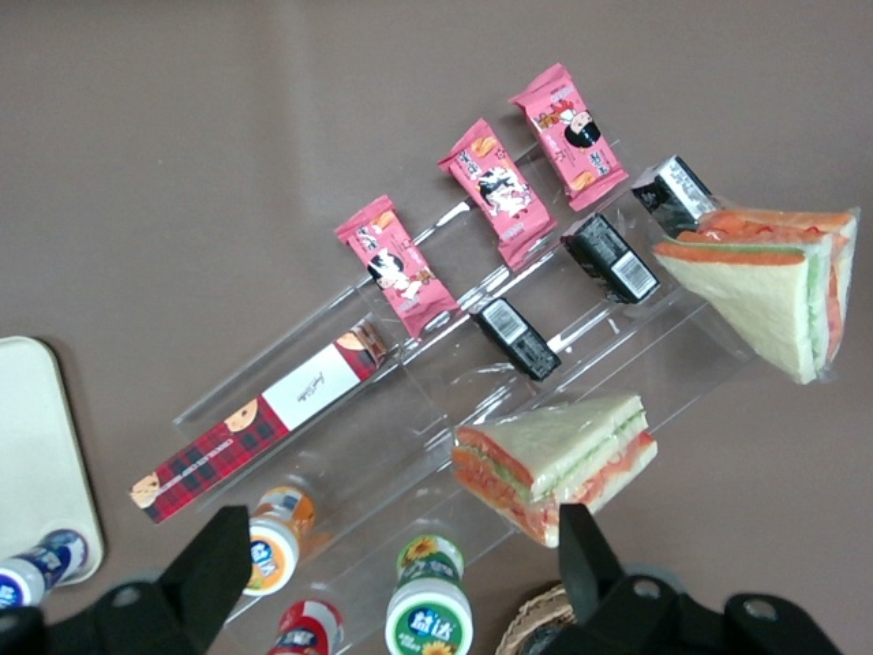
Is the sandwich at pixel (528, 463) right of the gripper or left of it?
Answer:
right
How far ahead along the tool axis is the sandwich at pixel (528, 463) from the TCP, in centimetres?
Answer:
14.6
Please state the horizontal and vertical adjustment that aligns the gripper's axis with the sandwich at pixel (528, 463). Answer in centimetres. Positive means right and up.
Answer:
(5.9, -4.4)
